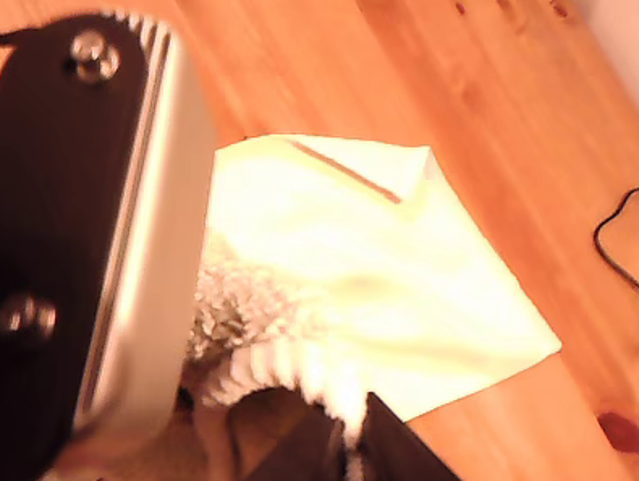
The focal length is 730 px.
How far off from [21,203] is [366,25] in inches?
19.37

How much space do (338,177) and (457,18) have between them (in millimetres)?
206

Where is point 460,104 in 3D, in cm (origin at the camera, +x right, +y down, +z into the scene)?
(10.9, -10.6, 57.1)

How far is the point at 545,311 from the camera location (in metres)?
0.52

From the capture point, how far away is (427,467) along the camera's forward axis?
0.10 meters

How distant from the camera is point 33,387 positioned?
93mm

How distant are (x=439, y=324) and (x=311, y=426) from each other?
14.87 inches

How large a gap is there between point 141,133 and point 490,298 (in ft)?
1.41

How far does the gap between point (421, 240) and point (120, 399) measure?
1.380 feet

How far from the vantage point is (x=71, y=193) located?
4.09 inches

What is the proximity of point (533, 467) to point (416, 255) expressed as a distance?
157 mm

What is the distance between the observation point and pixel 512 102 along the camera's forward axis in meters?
0.59

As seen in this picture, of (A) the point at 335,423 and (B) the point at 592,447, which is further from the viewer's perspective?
(B) the point at 592,447

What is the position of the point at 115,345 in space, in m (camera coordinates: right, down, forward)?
(-0.026, 0.013, 0.093)

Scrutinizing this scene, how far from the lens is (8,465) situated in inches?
3.68

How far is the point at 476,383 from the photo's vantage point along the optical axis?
0.48m

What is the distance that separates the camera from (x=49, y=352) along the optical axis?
9.4cm

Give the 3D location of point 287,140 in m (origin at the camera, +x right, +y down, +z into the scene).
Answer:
(-0.021, -0.066, 0.486)

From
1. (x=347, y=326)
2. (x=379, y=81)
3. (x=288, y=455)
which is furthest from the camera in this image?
(x=379, y=81)

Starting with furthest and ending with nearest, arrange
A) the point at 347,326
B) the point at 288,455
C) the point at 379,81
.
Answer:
the point at 379,81 → the point at 347,326 → the point at 288,455

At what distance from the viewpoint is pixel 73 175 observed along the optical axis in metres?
0.10

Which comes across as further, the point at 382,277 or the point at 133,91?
the point at 382,277
